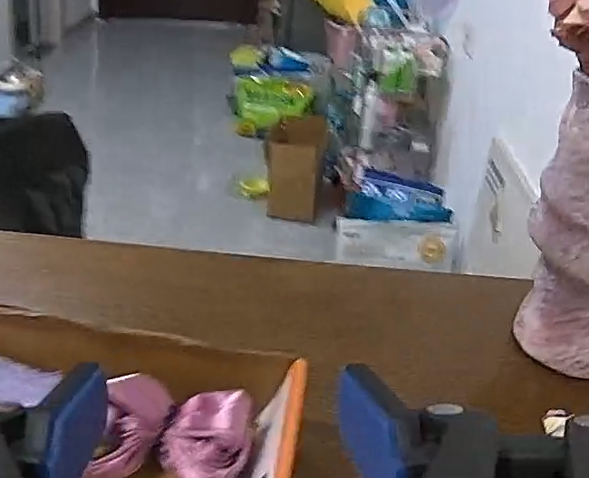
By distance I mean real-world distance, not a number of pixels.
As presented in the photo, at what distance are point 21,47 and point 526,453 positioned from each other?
392.1 centimetres

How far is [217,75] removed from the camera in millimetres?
3538

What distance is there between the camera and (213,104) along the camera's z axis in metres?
3.166

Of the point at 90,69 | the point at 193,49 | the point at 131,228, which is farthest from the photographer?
the point at 193,49

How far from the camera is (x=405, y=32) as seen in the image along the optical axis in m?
1.977

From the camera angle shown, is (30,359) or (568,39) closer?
(568,39)

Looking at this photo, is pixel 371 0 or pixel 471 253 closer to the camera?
pixel 471 253

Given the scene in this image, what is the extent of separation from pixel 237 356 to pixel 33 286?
245 millimetres

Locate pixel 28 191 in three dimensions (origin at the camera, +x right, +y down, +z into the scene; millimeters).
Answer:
(-498, -88, 1196)

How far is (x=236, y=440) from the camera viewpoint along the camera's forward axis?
381mm

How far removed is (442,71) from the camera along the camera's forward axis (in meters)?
1.961

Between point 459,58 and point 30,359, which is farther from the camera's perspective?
point 459,58

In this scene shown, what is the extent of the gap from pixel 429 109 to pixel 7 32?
2.319 meters

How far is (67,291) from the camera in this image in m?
0.562

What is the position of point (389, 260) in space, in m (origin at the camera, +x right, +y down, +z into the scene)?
(0.231, 0.052, 1.634)

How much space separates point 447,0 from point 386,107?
1.311ft

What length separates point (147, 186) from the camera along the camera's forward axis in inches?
94.52

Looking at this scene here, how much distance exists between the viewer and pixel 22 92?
2.844m

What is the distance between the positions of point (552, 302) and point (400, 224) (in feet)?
3.879

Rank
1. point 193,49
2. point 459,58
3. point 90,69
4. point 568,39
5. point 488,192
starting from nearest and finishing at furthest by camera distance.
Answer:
1. point 568,39
2. point 488,192
3. point 459,58
4. point 90,69
5. point 193,49

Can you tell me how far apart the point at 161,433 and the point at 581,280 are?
1.045 feet

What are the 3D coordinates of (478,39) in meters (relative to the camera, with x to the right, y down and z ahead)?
(0.481, -0.506, 1.635)

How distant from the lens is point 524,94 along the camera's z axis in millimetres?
1311
